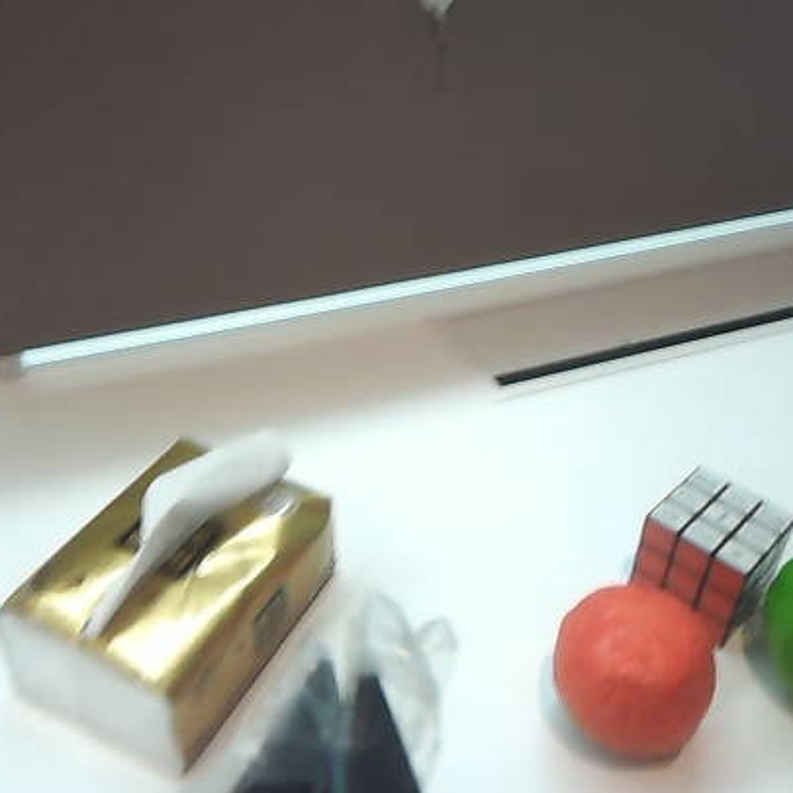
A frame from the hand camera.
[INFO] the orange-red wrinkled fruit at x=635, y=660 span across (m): 0.069
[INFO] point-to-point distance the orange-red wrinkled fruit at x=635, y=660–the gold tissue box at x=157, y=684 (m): 0.199
